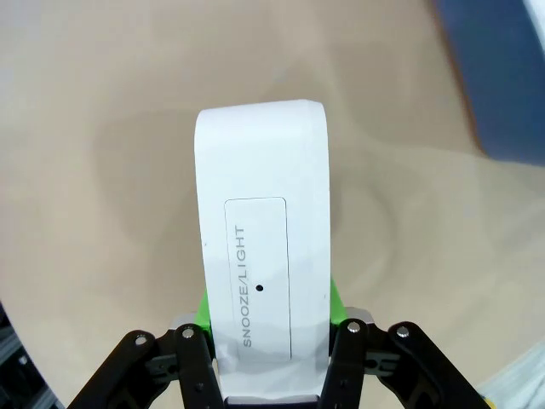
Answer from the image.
Question: What is the distance between the spot at (243, 214) and the spot at (166, 189), measured point to point, in mm? Tell me briefly.
Answer: Best guess: 107 mm.

Question: For this image, determine the depth of the spot at (243, 214). (in mm) Answer in a sentence.
Answer: The spot at (243, 214) sits about 105 mm away.

Question: How far do you reckon the spot at (6, 227) is from the spot at (538, 232), in mm? Answer in a sentence.
Answer: That's roughly 479 mm.

Question: Give the 3D distance separating the spot at (175, 236) and the spot at (407, 342). (in mm) Tell me briefly.
Answer: Estimated: 155 mm.

Question: I'm trying to figure out if the spot at (407, 342) or the spot at (175, 236) is closer to the camera. Which? Tell me briefly.
Answer: the spot at (407, 342)

Question: How much distance separates the camera from the spot at (538, 232), in mm? Answer in a sentence.
Answer: The depth is 215 mm.

Question: Depth to the spot at (507, 240), please. (in mm) Answer in a sentence.
Answer: I'd estimate 213 mm.

